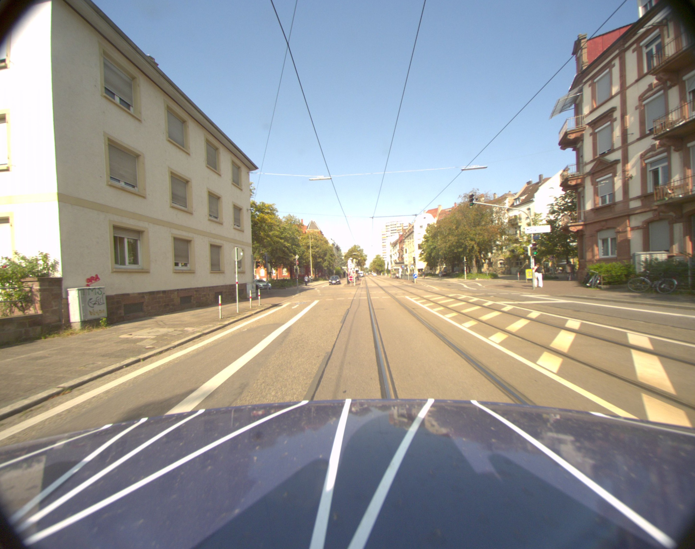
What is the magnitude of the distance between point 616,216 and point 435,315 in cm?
1749

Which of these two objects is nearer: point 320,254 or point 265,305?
point 265,305

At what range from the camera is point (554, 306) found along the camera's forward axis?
9830mm

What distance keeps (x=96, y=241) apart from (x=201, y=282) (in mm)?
5284

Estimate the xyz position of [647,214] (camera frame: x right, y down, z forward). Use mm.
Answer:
(18274, -3850, 14958)

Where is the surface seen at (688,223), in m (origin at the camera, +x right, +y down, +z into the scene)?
(18.24, -2.89, 13.10)

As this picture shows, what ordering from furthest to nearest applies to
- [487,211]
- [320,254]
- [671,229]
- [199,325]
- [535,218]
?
[320,254] > [535,218] > [487,211] > [671,229] > [199,325]

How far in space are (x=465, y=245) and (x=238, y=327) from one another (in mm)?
34589

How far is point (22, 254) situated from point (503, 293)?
2103 cm

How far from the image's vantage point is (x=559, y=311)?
875cm

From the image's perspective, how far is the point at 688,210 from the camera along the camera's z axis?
42.8 feet

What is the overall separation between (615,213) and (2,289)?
1155 inches

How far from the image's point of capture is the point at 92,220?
25.9 feet

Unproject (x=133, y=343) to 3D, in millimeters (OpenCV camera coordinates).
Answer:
(-5716, 1747, 6475)

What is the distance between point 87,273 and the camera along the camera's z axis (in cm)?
769

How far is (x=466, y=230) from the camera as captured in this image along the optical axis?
3470 centimetres

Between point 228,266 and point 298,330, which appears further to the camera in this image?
point 228,266

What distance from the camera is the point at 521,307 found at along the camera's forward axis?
32.6ft

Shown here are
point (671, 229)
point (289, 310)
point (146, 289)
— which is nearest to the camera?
point (146, 289)

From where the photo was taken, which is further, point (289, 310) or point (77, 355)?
point (289, 310)

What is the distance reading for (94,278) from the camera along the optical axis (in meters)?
7.88

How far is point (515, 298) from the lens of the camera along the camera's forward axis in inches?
500

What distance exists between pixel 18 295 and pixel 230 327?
510cm
